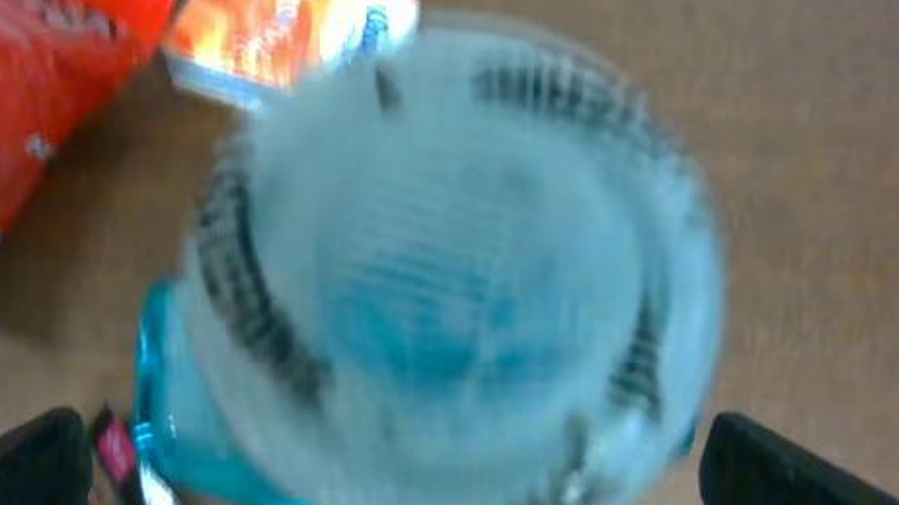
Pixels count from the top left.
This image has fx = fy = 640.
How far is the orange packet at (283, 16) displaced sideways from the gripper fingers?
Left by 3.8 centimetres
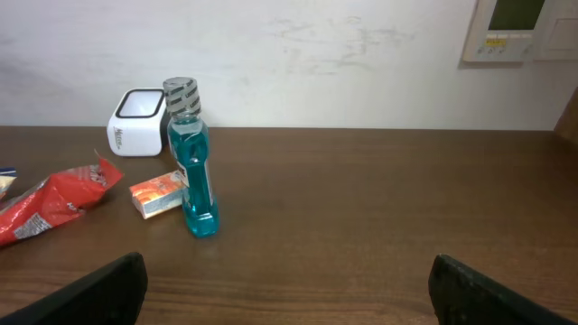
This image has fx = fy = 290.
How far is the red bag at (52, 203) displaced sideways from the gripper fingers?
Left by 27.8 centimetres
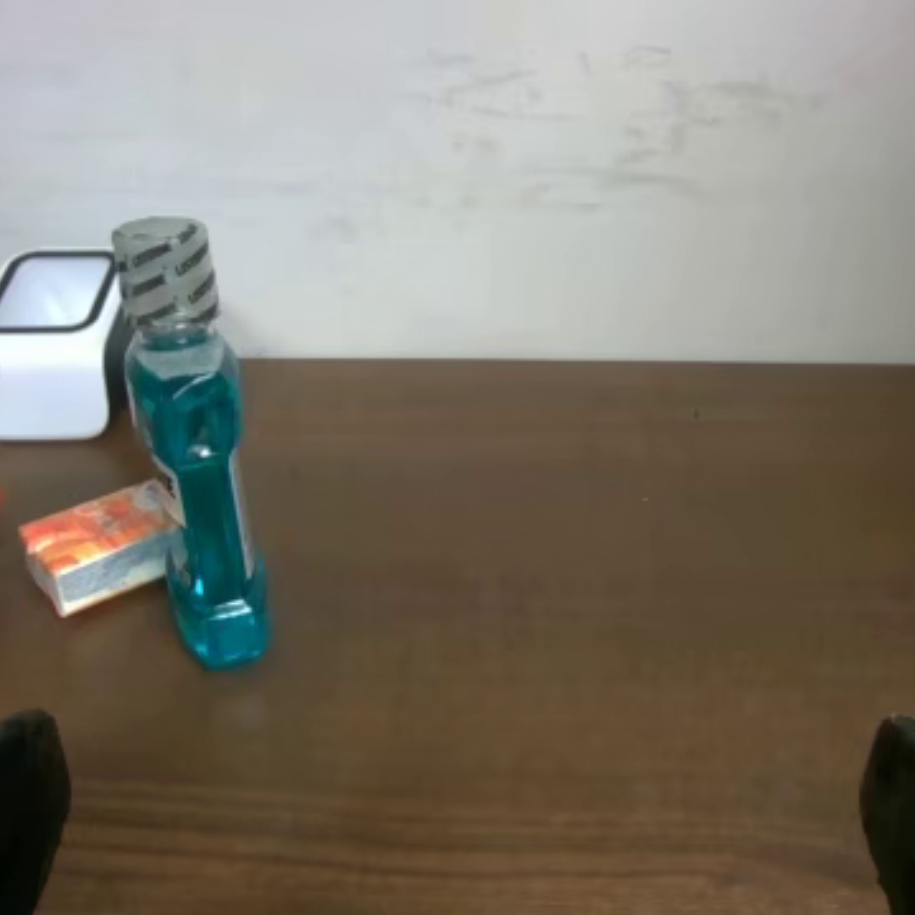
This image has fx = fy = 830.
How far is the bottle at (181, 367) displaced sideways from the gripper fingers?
Left by 9.5 centimetres
